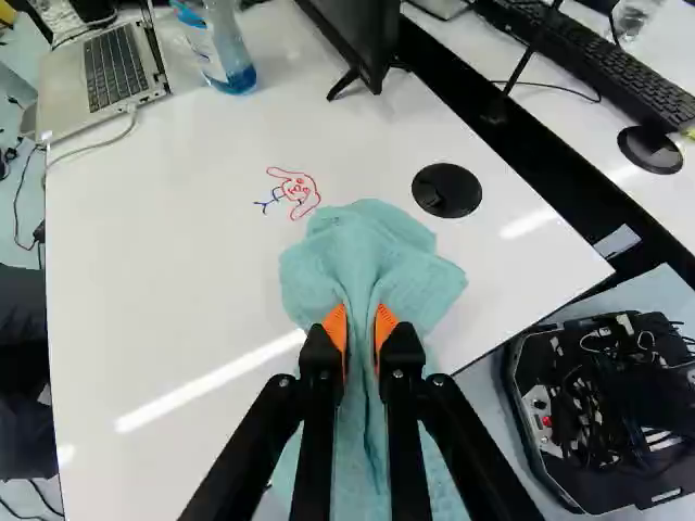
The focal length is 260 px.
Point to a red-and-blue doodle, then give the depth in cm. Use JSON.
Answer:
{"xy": [297, 192], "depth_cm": 34.1}

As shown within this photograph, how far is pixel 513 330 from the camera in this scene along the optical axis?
261mm

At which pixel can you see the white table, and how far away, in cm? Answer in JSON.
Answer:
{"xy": [162, 270], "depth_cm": 30.1}

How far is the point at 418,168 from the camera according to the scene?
349mm

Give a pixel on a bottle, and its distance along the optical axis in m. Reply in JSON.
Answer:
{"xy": [225, 49], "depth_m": 0.369}

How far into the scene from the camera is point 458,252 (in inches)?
11.71

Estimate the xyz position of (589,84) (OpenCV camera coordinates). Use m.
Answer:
(0.357, -0.289, 0.388)

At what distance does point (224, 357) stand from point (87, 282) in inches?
7.92

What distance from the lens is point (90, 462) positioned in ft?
0.737

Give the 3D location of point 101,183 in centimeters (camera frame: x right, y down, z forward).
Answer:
(-36.3, -12.3, 35.7)

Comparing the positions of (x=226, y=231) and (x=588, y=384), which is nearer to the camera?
(x=226, y=231)

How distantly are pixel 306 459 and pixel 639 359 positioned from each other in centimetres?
110.4

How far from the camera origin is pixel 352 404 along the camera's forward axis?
15.3 cm

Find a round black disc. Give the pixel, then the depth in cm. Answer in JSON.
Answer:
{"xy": [446, 192], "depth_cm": 33.0}

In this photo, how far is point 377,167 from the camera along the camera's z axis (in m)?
0.353

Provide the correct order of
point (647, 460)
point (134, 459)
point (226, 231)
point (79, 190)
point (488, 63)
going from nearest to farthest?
point (134, 459)
point (226, 231)
point (79, 190)
point (488, 63)
point (647, 460)

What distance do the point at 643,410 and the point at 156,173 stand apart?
126.2 centimetres

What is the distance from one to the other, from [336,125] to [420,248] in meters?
0.286

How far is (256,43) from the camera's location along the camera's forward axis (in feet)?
1.590

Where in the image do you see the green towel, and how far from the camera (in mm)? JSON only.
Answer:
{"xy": [363, 262], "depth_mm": 178}

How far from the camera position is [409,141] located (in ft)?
1.212

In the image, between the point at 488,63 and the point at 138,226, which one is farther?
the point at 488,63
